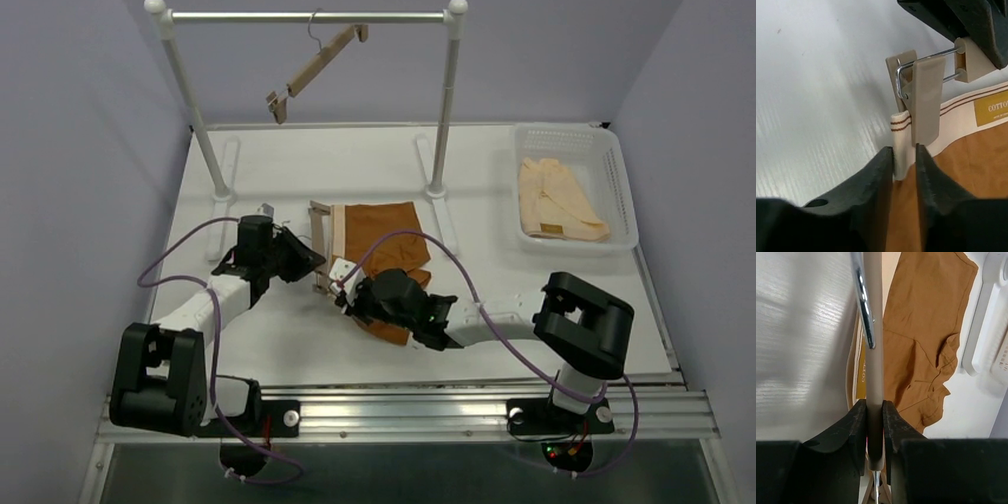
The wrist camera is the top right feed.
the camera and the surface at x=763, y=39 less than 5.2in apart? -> no
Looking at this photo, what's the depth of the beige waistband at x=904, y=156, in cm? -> 16.9cm
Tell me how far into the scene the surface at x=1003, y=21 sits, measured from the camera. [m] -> 0.154m
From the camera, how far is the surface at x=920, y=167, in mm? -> 110mm
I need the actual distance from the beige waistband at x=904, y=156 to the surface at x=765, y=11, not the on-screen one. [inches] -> 8.0in
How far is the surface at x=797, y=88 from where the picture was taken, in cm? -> 24.5cm
